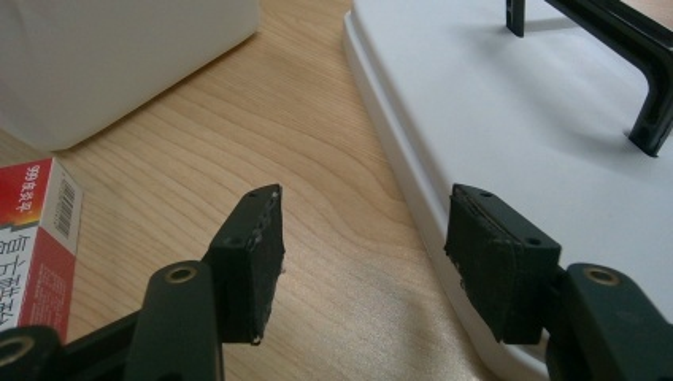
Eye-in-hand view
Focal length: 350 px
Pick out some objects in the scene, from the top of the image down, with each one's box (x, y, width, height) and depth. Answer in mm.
- white plastic container: [0, 0, 259, 151]; 148 mm
- white plastic container: [344, 0, 329, 381]; 145 mm
- red and white box: [0, 159, 83, 182]; 123 mm

